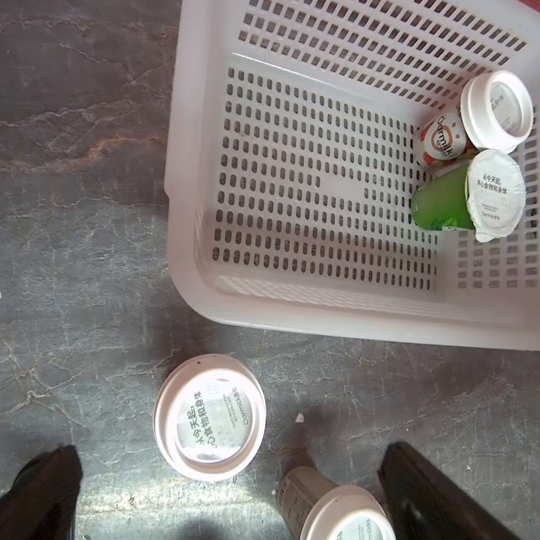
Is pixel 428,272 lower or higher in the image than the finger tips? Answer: In the image, pixel 428,272 appears higher than the finger tips.
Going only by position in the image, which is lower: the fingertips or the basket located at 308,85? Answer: In the image, the fingertips appear lower than the basket located at 308,85.
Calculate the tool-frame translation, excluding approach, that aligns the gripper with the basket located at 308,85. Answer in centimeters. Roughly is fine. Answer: You'd move 8 centimeters right and 11 centimeters up.
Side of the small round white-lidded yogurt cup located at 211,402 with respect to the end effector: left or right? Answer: Left.
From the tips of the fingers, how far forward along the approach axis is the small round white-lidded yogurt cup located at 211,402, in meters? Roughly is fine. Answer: 0.09 meters.
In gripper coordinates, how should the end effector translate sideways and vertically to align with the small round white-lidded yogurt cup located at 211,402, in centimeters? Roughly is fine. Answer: Left: 1 centimeter, down: 7 centimeters.
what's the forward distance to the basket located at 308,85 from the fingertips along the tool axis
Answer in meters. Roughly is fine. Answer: 0.30 meters.
